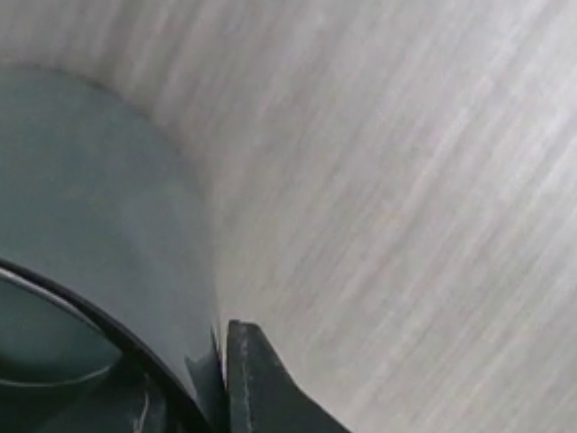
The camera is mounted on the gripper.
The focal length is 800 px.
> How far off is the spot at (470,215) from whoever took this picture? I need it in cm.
18.2 centimetres
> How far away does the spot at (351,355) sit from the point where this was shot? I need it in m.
0.196 metres
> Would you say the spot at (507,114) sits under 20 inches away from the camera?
Yes
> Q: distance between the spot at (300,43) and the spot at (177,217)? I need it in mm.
50 millimetres
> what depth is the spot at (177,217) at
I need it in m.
0.149 metres
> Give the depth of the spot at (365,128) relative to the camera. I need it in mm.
177 millimetres
